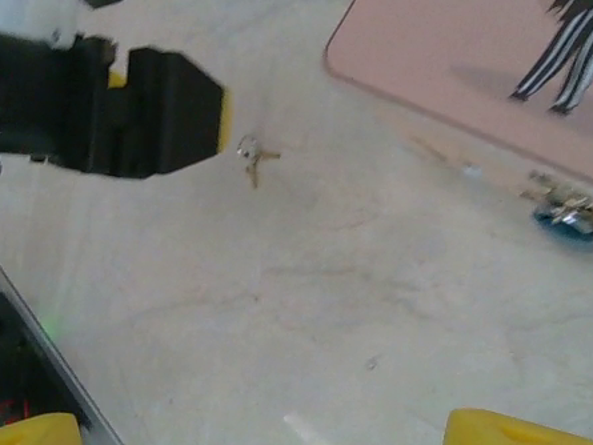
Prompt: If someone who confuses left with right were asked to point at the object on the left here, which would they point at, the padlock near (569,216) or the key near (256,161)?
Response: the padlock

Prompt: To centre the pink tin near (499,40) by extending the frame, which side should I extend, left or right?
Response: right

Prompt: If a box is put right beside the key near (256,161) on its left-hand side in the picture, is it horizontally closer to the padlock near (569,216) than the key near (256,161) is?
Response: no

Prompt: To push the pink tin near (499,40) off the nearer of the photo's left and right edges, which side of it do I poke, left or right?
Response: left

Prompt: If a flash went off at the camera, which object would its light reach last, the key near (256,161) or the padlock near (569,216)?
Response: the key

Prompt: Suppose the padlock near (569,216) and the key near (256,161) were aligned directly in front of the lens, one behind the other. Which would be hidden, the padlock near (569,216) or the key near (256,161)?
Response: the key

